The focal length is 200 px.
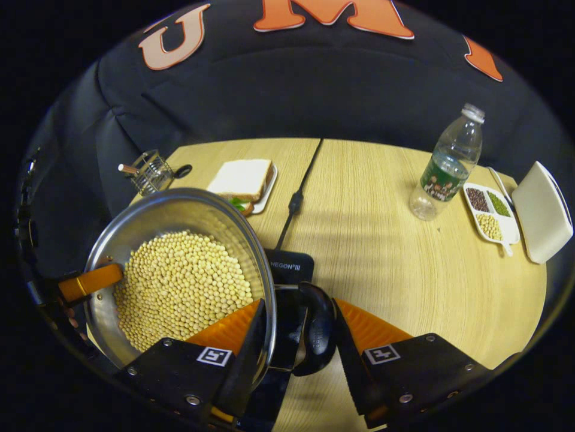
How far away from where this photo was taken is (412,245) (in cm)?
29.2

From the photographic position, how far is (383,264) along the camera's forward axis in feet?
0.929

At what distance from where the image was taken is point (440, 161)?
193 millimetres

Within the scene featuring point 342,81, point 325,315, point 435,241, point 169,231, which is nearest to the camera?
point 325,315

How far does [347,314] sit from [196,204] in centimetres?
17.1

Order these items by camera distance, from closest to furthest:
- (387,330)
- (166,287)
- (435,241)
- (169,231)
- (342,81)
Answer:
(387,330)
(166,287)
(169,231)
(435,241)
(342,81)

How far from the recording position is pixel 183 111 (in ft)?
1.702

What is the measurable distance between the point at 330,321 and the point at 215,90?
2.129 ft

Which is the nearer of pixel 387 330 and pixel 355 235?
pixel 387 330

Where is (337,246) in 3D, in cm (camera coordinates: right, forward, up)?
(8.5, 31.6, -6.0)

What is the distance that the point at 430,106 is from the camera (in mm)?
317

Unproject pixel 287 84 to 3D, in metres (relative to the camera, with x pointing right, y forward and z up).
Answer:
(-0.005, 0.392, 0.386)

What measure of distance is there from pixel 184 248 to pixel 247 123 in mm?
502

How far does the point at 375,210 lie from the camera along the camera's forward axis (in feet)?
1.141

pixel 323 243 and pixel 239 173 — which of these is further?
pixel 239 173

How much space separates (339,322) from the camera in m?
0.101

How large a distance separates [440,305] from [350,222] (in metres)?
0.246

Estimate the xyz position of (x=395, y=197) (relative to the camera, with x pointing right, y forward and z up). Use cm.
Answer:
(22.8, 36.2, 4.7)

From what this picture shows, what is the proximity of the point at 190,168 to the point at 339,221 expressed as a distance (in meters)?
0.463

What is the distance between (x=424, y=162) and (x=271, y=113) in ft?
1.528

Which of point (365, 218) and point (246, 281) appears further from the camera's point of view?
point (365, 218)

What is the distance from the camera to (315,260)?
30.6cm

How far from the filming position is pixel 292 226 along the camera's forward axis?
35.1 cm
